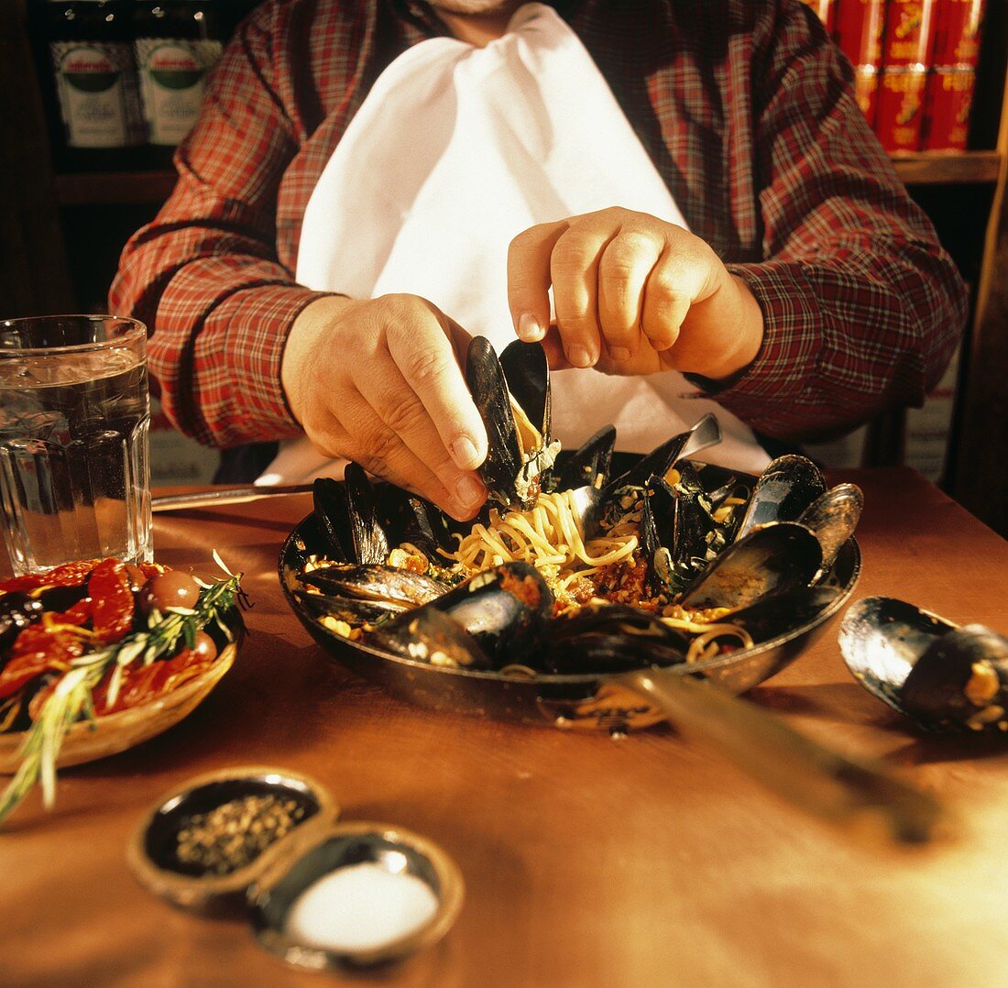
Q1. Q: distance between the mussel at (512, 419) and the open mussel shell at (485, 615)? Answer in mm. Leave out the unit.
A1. 133

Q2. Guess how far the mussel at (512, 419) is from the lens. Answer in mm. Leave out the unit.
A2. 605

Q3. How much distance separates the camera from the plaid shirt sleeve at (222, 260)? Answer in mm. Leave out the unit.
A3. 876

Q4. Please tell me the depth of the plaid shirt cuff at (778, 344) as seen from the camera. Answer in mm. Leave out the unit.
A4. 776

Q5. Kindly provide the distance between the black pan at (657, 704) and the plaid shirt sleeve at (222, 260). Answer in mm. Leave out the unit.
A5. 545

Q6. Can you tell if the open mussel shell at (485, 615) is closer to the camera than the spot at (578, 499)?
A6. yep

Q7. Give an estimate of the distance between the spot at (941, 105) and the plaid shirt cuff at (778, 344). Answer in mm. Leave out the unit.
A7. 326

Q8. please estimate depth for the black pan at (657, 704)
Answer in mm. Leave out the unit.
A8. 447

